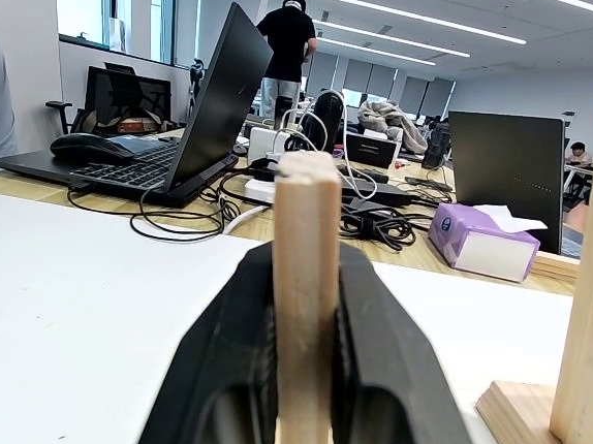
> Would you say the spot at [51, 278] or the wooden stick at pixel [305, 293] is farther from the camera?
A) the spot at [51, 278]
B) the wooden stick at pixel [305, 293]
A
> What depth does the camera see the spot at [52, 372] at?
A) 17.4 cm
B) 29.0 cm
A
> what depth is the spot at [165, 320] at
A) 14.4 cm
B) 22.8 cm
B
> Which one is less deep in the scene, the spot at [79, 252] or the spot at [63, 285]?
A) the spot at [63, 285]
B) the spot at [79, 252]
A
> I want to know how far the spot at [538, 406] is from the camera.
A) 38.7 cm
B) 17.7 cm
B
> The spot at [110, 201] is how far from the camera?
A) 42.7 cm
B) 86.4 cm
A
